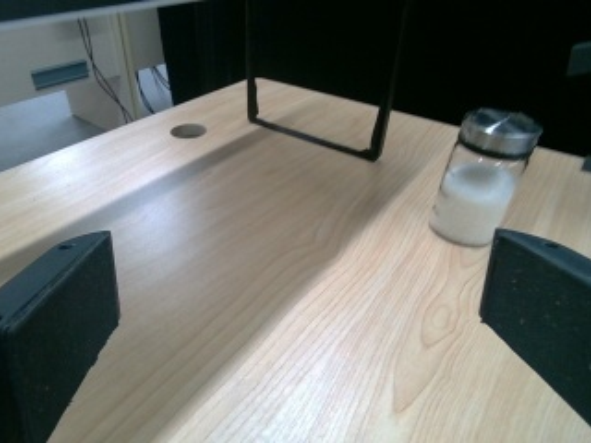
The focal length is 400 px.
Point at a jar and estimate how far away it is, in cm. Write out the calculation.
Pixel: (497, 133)
Opposite edges: (450, 241), (509, 111)
Size in the image = sqrt((509 - 450)**2 + (241 - 111)**2) = 143 px
Actual size ~ 11.9 cm
Distance = focal length * actual size / size in the image = 400 * 11.9 / 143 = 33.3 cm
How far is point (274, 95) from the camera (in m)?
0.699
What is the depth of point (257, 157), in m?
0.505
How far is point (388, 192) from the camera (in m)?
0.436
